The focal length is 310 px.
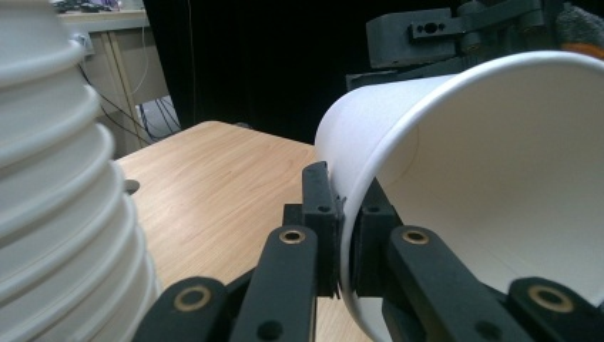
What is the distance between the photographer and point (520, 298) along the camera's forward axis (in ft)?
0.188

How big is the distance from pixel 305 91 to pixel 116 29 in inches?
35.93

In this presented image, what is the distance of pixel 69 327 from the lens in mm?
82

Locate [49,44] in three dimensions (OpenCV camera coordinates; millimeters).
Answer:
(-65, -32, 78)

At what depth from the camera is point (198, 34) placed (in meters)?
1.300

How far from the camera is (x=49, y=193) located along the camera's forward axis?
75 mm

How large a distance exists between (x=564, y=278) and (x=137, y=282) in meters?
0.157

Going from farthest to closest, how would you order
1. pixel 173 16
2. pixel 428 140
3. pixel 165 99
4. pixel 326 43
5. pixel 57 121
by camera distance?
pixel 165 99, pixel 173 16, pixel 326 43, pixel 428 140, pixel 57 121

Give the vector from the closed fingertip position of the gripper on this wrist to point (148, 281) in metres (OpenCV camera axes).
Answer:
(-0.067, 0.034, 0.002)

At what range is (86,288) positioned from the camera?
8.3cm

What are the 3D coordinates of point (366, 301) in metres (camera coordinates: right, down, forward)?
(0.019, 0.038, 0.090)

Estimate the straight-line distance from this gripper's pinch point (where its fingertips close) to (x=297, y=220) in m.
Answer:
0.029

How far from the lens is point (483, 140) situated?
0.503ft

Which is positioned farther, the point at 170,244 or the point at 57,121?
the point at 170,244

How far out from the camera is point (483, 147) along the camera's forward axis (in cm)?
15.6

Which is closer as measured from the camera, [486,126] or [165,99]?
[486,126]

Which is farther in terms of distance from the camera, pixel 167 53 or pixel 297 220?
pixel 167 53

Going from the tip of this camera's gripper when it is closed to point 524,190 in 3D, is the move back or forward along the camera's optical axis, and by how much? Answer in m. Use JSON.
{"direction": "forward", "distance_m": 0.025}

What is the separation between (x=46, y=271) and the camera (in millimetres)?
74

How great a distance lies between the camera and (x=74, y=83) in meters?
0.086

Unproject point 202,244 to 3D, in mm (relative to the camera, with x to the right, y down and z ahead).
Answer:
(-106, 78, 330)

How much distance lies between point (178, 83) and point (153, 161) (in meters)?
1.054

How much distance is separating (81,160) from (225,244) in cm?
25.8

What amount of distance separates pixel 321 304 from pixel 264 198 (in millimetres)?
169

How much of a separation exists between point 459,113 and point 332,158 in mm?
80

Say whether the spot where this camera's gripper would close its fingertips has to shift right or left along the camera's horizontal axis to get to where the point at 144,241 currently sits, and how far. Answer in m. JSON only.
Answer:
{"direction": "left", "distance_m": 0.070}

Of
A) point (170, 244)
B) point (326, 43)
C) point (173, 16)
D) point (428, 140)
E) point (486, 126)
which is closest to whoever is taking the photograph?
point (486, 126)
